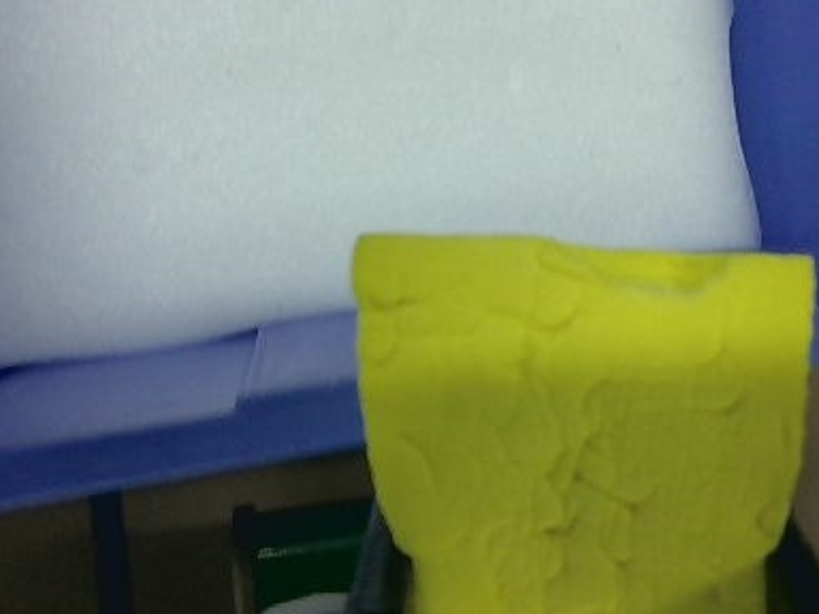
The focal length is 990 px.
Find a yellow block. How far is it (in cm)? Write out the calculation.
Pixel: (583, 412)
Opposite edges: (374, 467), (798, 467)
Size in the image = 798 − 374 = 424 px
Real size ≈ 5.8 cm
Depth = focal length × real size ÷ size in the image = 990 × 5.8 ÷ 424 = 13.5 cm
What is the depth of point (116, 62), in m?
0.291
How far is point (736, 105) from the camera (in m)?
0.336
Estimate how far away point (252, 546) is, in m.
0.269
